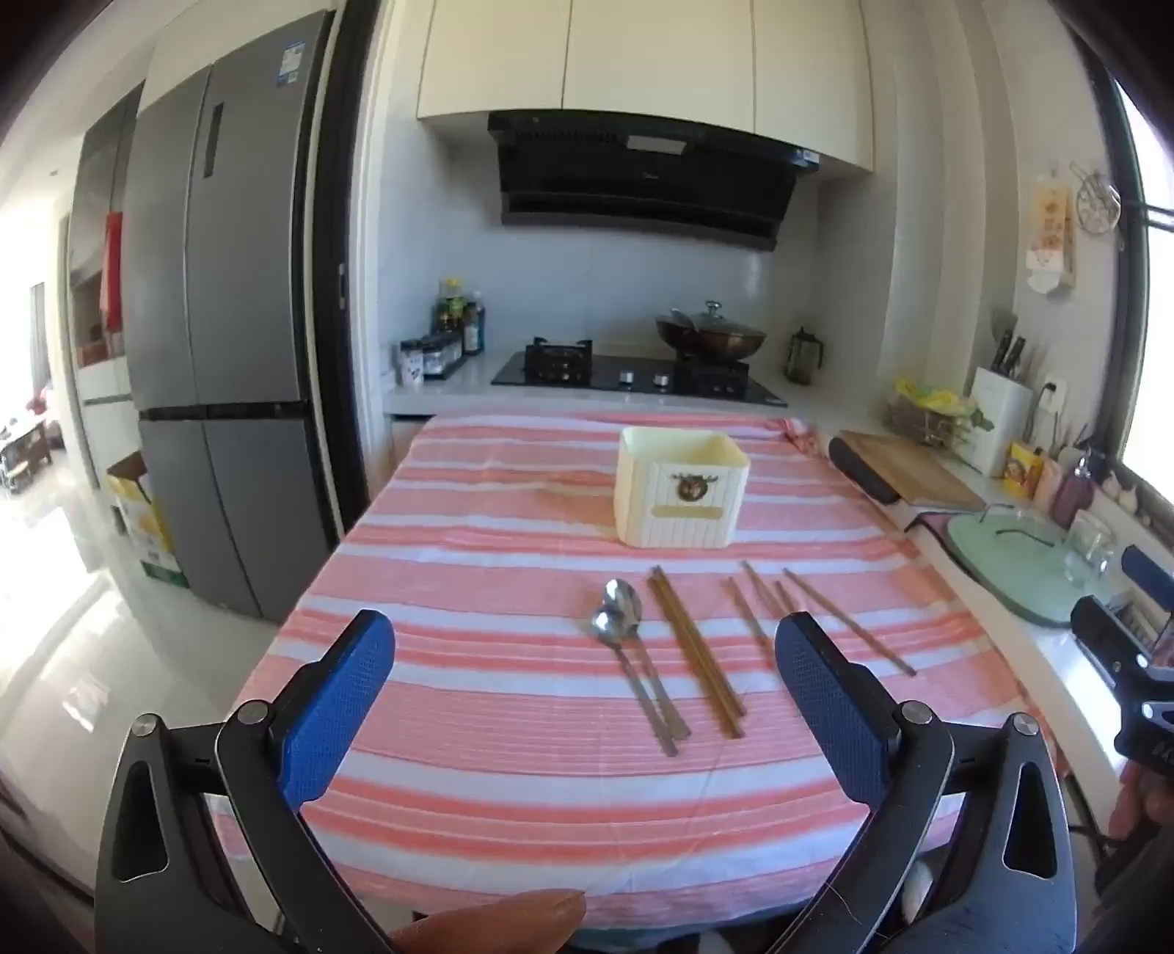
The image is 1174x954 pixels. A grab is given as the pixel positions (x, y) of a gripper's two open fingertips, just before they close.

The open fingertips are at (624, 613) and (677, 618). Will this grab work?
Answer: No

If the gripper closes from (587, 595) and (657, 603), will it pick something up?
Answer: Yes

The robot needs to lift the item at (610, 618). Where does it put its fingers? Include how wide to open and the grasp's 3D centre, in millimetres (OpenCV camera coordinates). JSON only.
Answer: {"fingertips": [[596, 602], [647, 607]], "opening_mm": 56, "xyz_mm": [42, 130, 483]}

